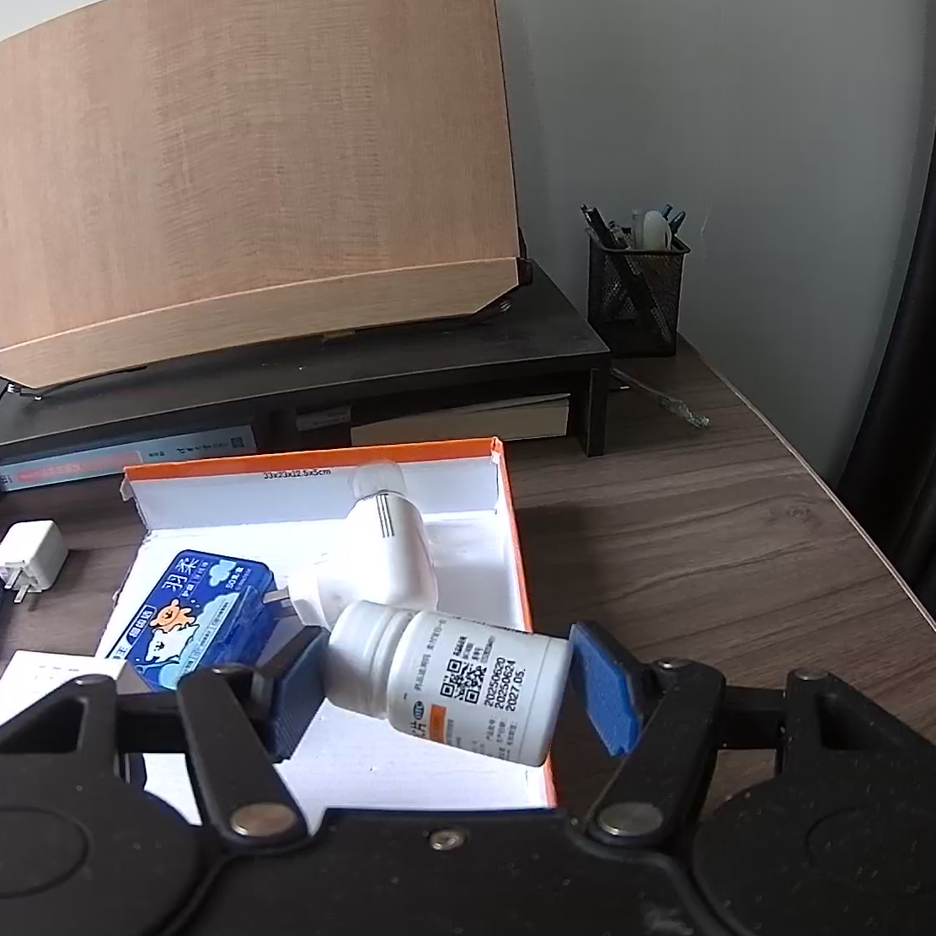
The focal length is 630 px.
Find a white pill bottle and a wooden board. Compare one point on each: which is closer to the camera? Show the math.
White pill bottle: at (454, 681), depth ≈ 11.8 cm
Wooden board: at (263, 149), depth ≈ 35.4 cm
Compare the depths: 11.8 < 35.4
Closer to the camera: white pill bottle
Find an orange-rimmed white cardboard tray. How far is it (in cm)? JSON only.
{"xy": [276, 510], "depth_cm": 36.6}
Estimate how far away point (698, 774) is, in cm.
6.2
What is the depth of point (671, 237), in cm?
45.6
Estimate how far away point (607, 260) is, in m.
0.48
